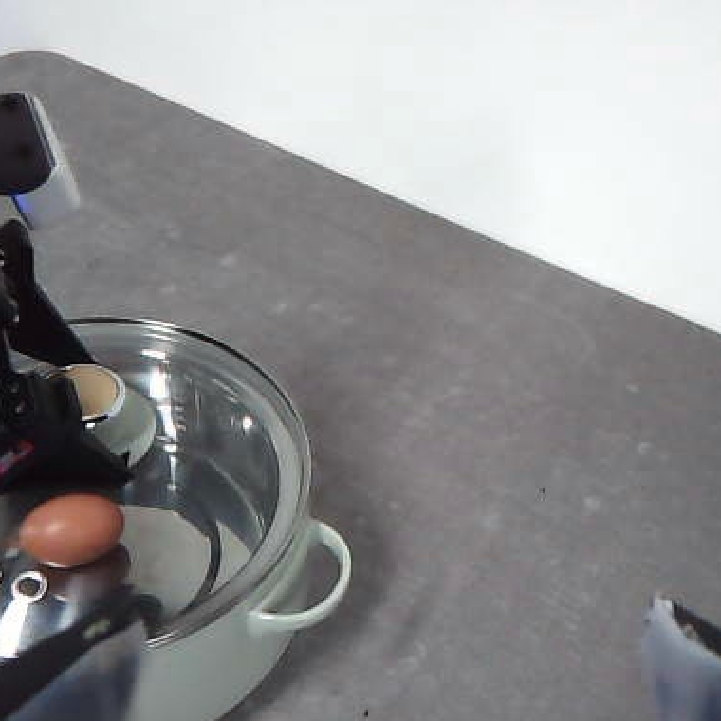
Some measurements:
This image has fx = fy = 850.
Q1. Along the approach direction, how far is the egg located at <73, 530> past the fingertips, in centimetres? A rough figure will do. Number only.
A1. 30

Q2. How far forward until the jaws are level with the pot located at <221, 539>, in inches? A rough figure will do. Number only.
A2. 15

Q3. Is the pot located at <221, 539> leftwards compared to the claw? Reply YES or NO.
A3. YES.

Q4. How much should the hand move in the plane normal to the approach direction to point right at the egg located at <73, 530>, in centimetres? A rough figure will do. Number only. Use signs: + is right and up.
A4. (-18, -14)

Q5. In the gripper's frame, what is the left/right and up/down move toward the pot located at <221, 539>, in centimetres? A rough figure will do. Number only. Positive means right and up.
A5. (-12, -19)

